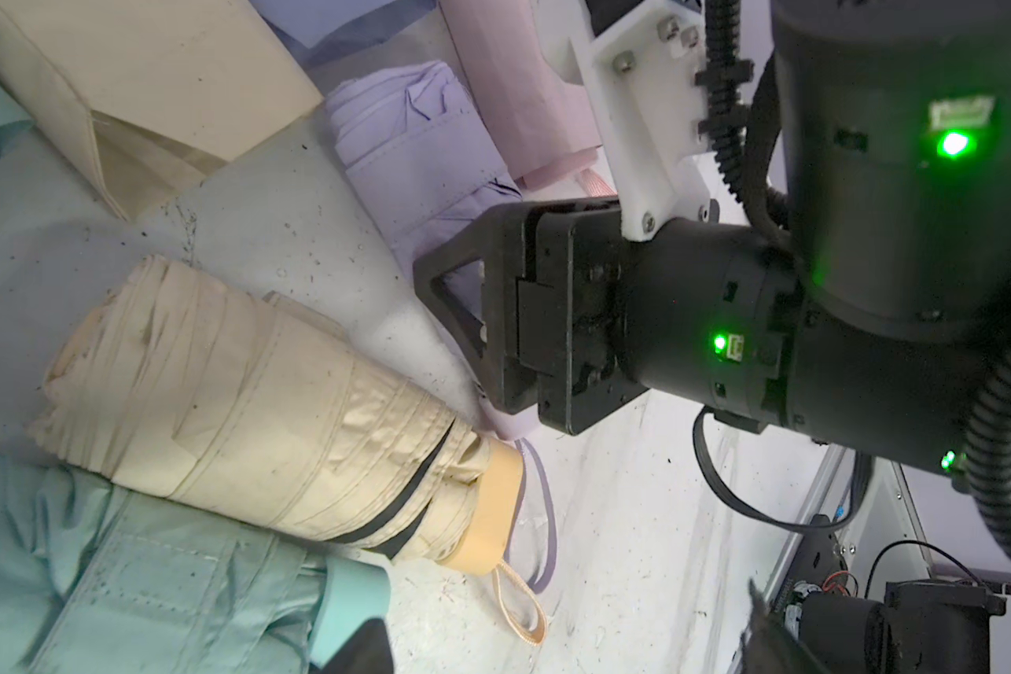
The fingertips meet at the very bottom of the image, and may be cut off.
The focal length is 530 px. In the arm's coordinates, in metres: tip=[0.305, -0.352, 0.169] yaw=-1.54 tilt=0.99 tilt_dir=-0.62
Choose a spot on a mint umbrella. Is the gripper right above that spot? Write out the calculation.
Mint umbrella: at (124, 604)
Spot straight below the gripper: (351, 582)
Offset right in the image ≈ -0.058 m
Offset up in the image ≈ 0.001 m
Image right, in the arm's axes = (cos(yaw), sin(yaw)) = (cos(-1.54), sin(-1.54)) = (0.031, -1.000)
Image up, in the arm's axes = (-sin(yaw), cos(yaw)) = (1.000, 0.031)
Move = offset right × image right + offset up × image up = -0.058 × (0.031, -1.000) + 0.001 × (1.000, 0.031) = (-0.001, 0.058) m
Target = tip + move = (0.305, -0.352) + (-0.001, 0.058) = (0.304, -0.294) m
Distance to move = √((-0.001)² + 0.058²) = 0.058 m
Lined up (within 0.02 m)? 0.058 ≥ 0.02, so no
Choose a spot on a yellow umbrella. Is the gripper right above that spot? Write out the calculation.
Yellow umbrella: at (262, 407)
Spot straight below the gripper: (351, 582)
Offset right in the image ≈ -0.035 m
Offset up in the image ≈ 0.049 m
Image right, in the arm's axes = (cos(yaw), sin(yaw)) = (cos(-1.54), sin(-1.54)) = (0.031, -1.000)
Image up, in the arm's axes = (-sin(yaw), cos(yaw)) = (1.000, 0.031)
Move = offset right × image right + offset up × image up = -0.035 × (0.031, -1.000) + 0.049 × (1.000, 0.031) = (0.048, 0.037) m
Target = tip + move = (0.305, -0.352) + (0.048, 0.037) = (0.353, -0.315) m
Distance to move = √(0.048² + 0.037²) = 0.061 m
Lined up (within 0.02 m)? 0.061 ≥ 0.02, so no
